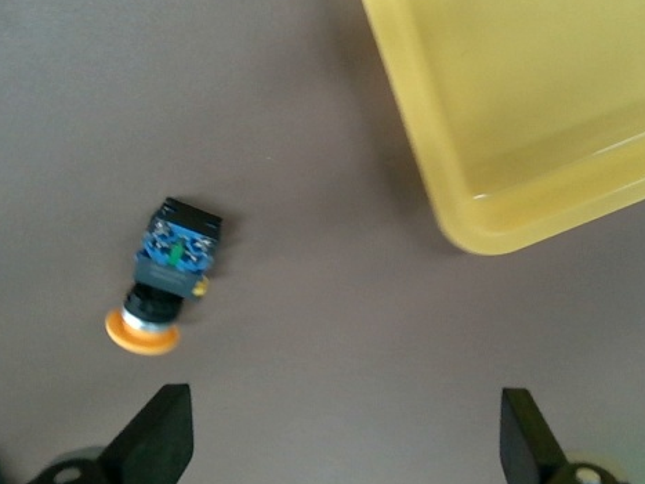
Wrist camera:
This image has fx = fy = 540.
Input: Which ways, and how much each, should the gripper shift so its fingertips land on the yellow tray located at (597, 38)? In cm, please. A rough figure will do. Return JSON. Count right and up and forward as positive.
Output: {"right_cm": 13, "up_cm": 14, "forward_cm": 15}
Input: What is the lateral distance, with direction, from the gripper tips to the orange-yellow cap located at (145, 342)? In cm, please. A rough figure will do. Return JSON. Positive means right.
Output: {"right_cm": -11}
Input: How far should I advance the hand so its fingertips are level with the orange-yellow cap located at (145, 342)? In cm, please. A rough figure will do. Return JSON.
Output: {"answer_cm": 11}
